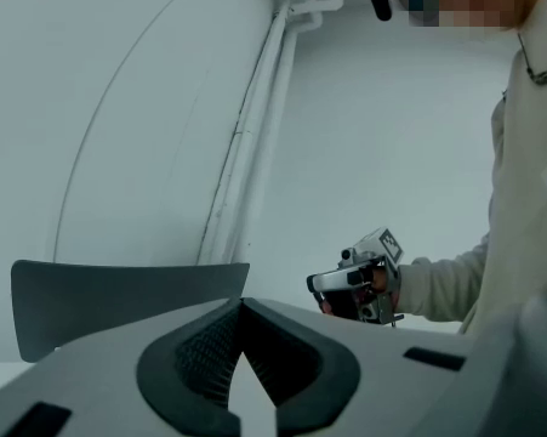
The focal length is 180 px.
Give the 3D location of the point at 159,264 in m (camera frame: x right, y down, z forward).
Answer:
(-0.378, 0.158, 0.533)

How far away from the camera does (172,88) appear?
44.3 centimetres

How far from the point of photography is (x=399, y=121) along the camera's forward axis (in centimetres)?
98.0

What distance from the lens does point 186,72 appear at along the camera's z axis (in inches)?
18.42

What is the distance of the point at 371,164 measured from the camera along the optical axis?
1.002 m

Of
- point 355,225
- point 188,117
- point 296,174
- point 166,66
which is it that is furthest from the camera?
point 296,174

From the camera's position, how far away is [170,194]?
1.746 feet

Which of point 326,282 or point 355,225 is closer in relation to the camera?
point 326,282

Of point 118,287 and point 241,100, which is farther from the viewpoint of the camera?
point 241,100

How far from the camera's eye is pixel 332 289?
0.246 m

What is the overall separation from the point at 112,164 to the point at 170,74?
33.9cm

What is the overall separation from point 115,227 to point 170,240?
0.202 m

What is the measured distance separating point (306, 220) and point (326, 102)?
2.745ft

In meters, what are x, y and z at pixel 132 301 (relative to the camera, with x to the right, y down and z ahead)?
(-0.331, 0.208, 0.342)

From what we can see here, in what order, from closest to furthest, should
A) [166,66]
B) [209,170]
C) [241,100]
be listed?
[166,66], [209,170], [241,100]

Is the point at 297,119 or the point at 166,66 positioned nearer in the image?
the point at 166,66

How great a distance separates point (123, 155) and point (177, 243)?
34.8 centimetres

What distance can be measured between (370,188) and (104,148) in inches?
45.74

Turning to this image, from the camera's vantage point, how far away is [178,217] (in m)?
0.581

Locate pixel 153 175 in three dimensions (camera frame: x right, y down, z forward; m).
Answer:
(-0.352, -0.129, 0.461)

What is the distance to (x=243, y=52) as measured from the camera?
0.703 m

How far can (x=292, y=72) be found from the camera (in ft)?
4.204

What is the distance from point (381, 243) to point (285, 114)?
122.3 cm
